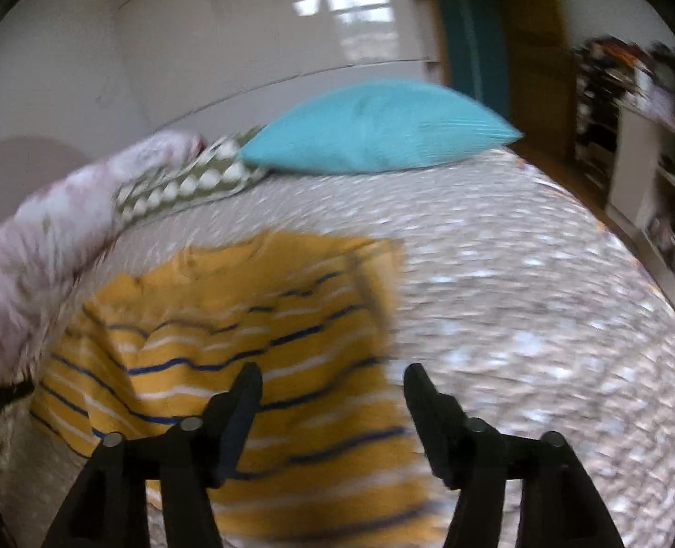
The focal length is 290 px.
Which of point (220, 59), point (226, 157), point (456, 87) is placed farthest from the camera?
point (456, 87)

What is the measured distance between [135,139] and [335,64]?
135.4 centimetres

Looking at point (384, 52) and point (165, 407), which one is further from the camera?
point (384, 52)

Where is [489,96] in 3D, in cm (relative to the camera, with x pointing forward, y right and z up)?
(192.3, 134.4, 161.0)

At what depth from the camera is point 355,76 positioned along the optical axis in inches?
63.50

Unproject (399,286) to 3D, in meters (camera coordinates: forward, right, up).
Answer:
(0.224, 0.049, -0.010)

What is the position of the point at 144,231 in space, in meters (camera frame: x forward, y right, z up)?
(0.502, -0.407, 0.096)

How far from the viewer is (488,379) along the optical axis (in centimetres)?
14.7

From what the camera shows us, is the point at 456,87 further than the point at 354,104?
Yes

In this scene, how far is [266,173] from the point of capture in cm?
48.1

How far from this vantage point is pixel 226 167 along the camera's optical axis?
1.372 feet

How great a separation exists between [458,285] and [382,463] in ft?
0.49

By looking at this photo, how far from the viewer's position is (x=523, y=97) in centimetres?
170.9

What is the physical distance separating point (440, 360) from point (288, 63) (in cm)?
196.0

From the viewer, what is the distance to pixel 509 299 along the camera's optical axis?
186mm

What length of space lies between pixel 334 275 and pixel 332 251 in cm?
5.7

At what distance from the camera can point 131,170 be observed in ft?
1.91

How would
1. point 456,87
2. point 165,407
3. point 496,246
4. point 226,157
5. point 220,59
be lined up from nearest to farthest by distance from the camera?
1. point 165,407
2. point 496,246
3. point 226,157
4. point 220,59
5. point 456,87

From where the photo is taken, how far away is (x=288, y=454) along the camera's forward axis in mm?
117

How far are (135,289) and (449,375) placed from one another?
0.34 m

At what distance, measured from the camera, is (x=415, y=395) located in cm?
9.3

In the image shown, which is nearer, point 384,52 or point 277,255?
point 277,255

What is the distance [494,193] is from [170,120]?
191.9 cm
